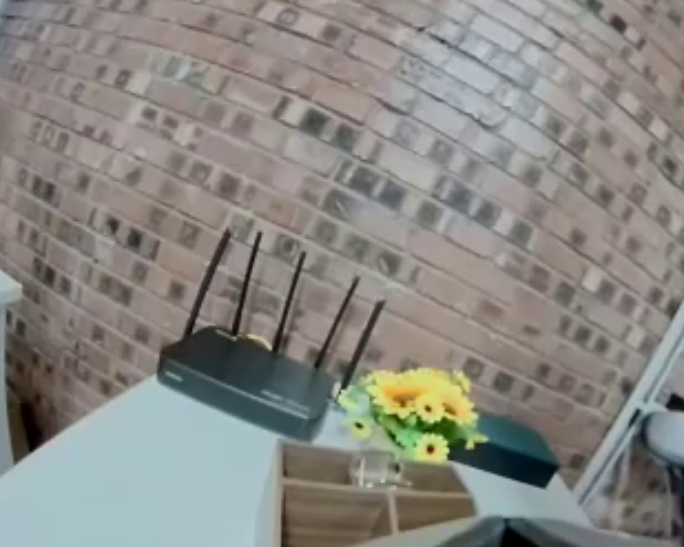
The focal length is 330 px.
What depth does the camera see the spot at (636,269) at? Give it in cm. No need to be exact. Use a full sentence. The z-distance from the camera to the spot at (636,269) is 57 centimeters.
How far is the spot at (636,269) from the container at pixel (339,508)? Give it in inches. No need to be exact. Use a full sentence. A string stretched from the spot at (636,269) to the container at pixel (339,508) would measure 30 inches.
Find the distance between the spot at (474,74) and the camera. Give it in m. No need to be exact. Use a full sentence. The spot at (474,74) lies at roughly 0.63 meters from the camera.
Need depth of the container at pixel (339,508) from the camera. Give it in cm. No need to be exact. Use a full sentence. The estimated depth of the container at pixel (339,508) from the camera is 24 centimeters.
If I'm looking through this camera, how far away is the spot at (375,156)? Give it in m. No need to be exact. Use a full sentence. The distance between the lens and the spot at (375,156) is 0.67 meters.
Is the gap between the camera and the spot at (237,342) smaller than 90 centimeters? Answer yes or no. yes
